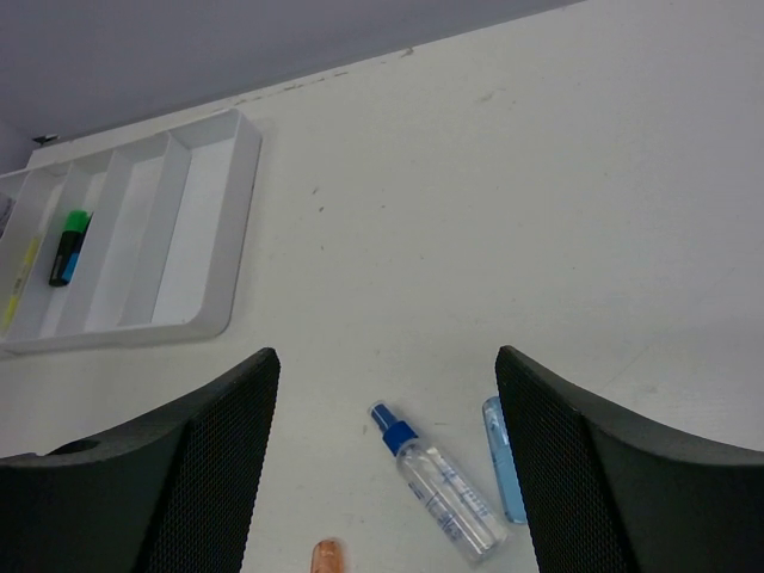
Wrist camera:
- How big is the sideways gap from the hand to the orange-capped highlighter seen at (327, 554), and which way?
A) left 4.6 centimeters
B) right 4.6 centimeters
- A)
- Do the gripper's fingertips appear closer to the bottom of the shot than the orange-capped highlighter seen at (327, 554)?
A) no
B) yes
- A)
